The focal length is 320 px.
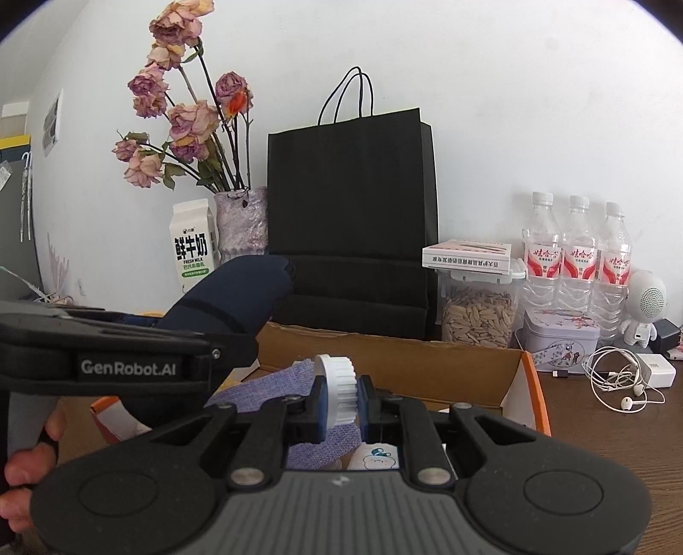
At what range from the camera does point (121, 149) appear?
1.555 ft

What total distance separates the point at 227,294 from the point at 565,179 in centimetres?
49.0

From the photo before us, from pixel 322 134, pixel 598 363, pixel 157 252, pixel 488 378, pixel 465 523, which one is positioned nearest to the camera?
pixel 465 523

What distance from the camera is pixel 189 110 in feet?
1.190

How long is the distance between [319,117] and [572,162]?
0.434 m

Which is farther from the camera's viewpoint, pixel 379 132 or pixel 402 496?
pixel 379 132

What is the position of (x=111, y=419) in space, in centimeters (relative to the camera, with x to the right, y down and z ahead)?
(-19.8, 9.5, 20.7)

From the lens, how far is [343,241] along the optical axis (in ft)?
1.454

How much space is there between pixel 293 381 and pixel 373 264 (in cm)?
22.5

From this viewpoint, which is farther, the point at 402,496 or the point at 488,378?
the point at 488,378

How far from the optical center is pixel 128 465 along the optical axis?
0.163ft

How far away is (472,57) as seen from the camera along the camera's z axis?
14.21 inches

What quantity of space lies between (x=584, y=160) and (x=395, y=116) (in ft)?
1.008

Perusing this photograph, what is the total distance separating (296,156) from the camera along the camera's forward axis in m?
0.438

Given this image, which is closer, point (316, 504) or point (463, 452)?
point (316, 504)

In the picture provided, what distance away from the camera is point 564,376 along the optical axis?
32.7 cm

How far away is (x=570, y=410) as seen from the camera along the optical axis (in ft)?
0.879

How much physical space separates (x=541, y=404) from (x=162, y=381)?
22.9cm

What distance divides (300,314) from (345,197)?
200mm

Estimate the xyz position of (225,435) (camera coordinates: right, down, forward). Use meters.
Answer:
(-0.031, 0.034, 0.075)

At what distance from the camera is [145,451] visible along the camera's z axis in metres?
0.056

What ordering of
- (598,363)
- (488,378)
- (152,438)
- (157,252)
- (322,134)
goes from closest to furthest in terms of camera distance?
(152,438) < (488,378) < (598,363) < (322,134) < (157,252)

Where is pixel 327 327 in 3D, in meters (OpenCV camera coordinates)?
(-0.024, 0.030, 0.496)
